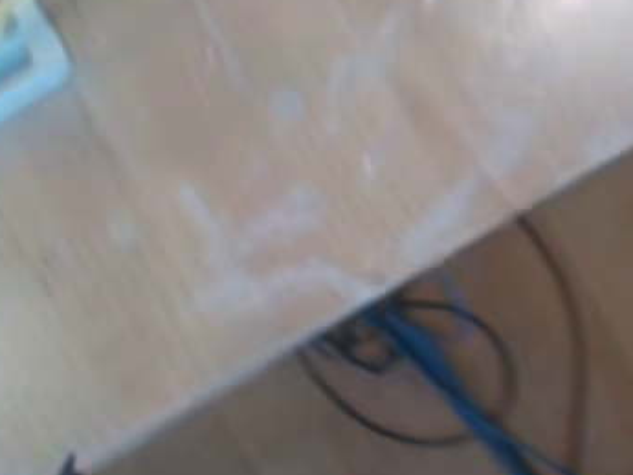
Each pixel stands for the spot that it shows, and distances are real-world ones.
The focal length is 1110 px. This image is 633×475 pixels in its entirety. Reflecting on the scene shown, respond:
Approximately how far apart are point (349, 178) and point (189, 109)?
2.20 inches

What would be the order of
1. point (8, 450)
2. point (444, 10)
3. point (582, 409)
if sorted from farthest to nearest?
point (582, 409) → point (8, 450) → point (444, 10)

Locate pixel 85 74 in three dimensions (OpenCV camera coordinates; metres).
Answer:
(-0.074, -0.052, 0.365)

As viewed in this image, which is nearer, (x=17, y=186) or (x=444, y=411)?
(x=17, y=186)

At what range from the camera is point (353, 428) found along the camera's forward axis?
3.886 ft

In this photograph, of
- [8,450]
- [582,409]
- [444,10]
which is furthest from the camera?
[582,409]

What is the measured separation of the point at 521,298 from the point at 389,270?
31.43 inches

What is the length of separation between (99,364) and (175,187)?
64 millimetres

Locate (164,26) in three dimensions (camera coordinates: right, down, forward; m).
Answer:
(-0.048, -0.067, 0.361)

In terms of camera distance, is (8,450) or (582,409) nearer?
(8,450)

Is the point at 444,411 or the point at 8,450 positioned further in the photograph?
the point at 444,411

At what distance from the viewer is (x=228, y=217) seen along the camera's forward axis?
0.366 metres

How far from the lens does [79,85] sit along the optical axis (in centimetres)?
36.6

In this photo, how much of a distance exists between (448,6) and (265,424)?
894 mm

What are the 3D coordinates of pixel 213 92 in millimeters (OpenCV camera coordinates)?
(-33, -46, 362)

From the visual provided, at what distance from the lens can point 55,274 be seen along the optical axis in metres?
0.375

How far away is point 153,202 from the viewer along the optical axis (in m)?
0.368

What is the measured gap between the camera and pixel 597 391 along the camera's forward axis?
3.726 ft

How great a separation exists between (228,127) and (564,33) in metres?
0.111

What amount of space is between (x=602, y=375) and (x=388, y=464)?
24.5 cm

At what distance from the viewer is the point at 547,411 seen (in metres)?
1.147

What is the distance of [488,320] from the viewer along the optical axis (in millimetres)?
1144

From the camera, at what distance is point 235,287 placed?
1.206 feet
